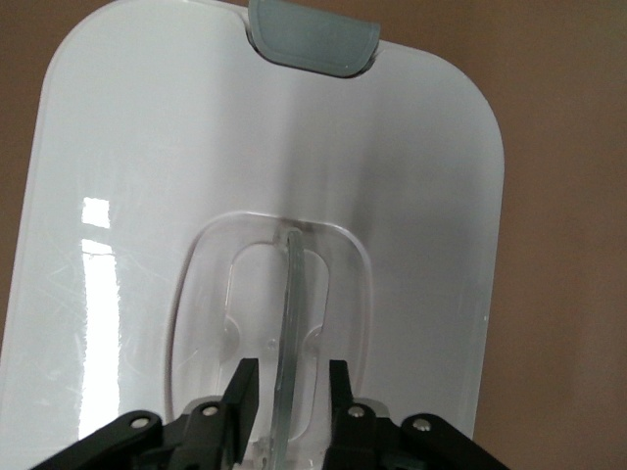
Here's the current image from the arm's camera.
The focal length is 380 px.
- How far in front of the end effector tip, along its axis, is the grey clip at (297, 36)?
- about 4.2 cm
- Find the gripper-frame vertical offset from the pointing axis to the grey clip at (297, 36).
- 16.2 cm up
